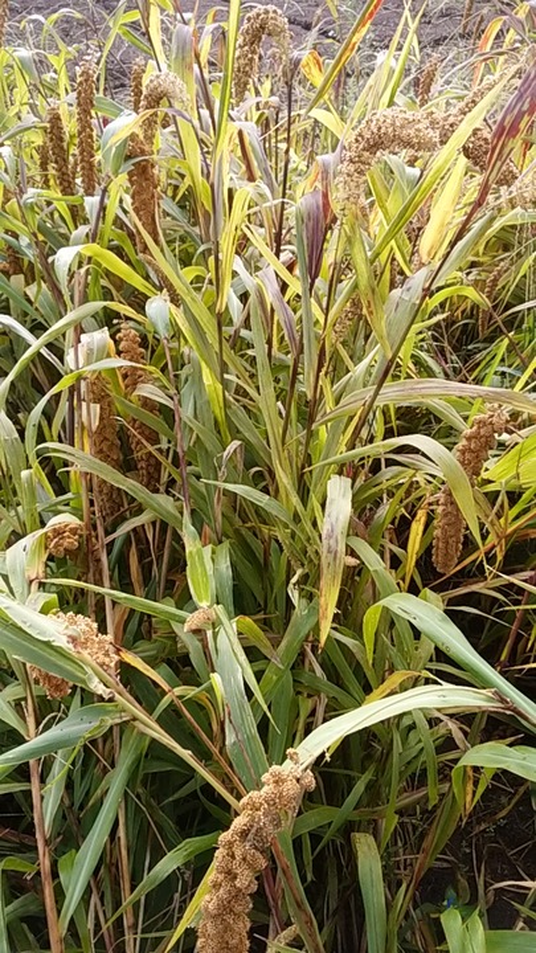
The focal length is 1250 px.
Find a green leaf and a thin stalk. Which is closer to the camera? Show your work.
Green leaf: at (389, 711), depth ~ 98.5 cm
Thin stalk: at (43, 835), depth ~ 113.0 cm
Depths: 98.5 < 113.0
Closer: green leaf
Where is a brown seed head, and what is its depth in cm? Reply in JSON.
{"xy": [144, 403], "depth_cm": 143.4}
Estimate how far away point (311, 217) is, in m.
1.130
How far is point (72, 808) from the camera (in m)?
1.311
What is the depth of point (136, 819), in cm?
131.2
